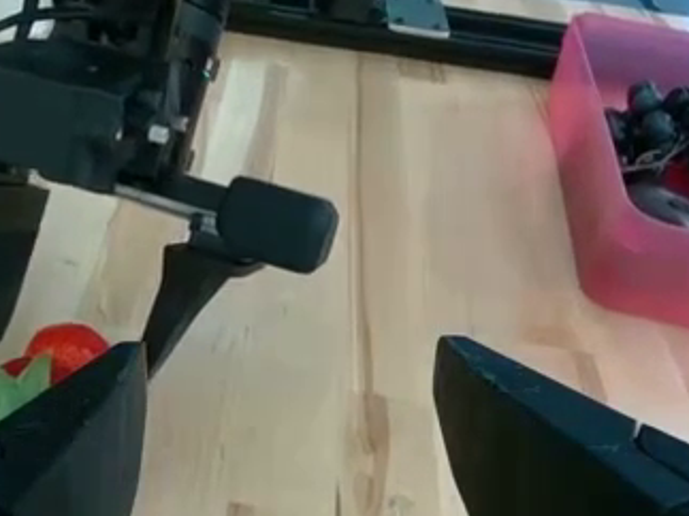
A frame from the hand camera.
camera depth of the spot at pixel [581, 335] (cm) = 39
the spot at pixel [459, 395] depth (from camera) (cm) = 10
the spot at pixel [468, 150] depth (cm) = 50
